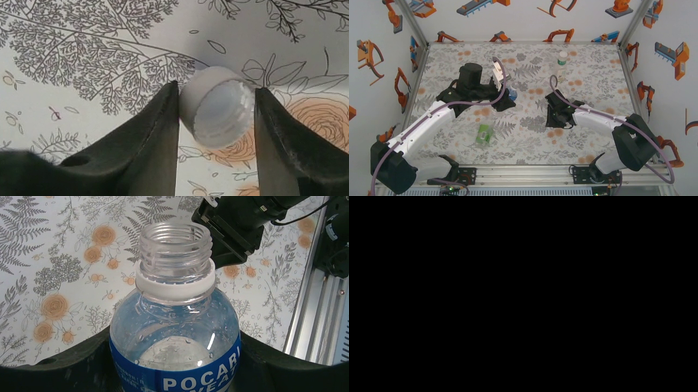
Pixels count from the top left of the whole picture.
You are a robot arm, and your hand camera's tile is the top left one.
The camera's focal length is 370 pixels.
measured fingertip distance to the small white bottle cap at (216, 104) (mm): 8
